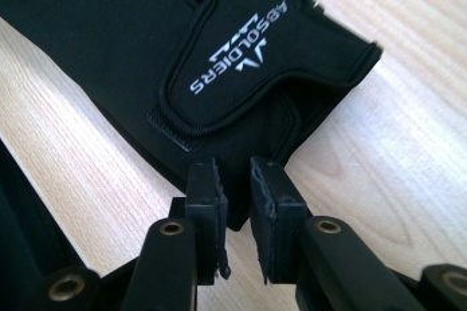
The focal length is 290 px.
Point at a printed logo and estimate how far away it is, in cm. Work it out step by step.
Position in the image: (239, 54)
Edge pixels: (231, 38), (258, 68)
Size in the image = √((258 − 231)² + (68 − 38)²) = 40 px
True size ≈ 1.6 cm
Depth = focal length × true size / size in the image = 290 × 1.6 / 40 = 11.6 cm
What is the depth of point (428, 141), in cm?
12.6
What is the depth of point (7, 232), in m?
0.17
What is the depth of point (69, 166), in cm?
14.8
